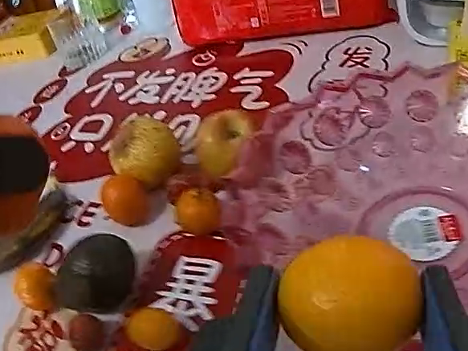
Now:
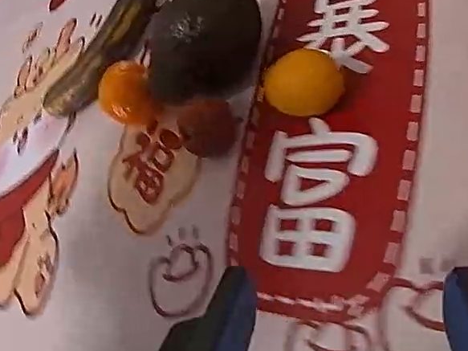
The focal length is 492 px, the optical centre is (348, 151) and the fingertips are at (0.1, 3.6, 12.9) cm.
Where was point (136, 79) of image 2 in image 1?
[44, 280]
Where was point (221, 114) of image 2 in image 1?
[96, 328]
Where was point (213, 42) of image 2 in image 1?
[101, 282]
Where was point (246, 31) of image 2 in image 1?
[123, 281]
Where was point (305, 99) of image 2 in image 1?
[151, 338]
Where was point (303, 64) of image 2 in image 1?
[155, 317]
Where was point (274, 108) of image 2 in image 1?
[130, 337]
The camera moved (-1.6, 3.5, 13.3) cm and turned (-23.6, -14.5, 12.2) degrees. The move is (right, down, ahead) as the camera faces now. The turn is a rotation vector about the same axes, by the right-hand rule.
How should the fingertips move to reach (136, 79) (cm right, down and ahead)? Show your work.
Same point in image 1: (44, 280)
Lens distortion: too large to triangulate
Depth ≈ 27.1 cm
Right of the camera ≈ -12.6 cm
Down from the camera ≈ -4.3 cm
Offset = (right, down, depth) - fingertips = (-12.6, -4.3, 27.1) - (0.1, 3.6, 12.9) = (-12.7, -7.9, 14.2) cm
Between the fingers? no
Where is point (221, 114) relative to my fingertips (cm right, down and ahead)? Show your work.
Same point in image 1: (96, 328)
Lens distortion: too large to triangulate
Depth ≈ 24.1 cm
Right of the camera ≈ -6.4 cm
Down from the camera ≈ -1.9 cm
Offset = (right, down, depth) - fingertips = (-6.4, -1.9, 24.1) - (0.1, 3.6, 12.9) = (-6.5, -5.5, 11.2) cm
Between the fingers? no
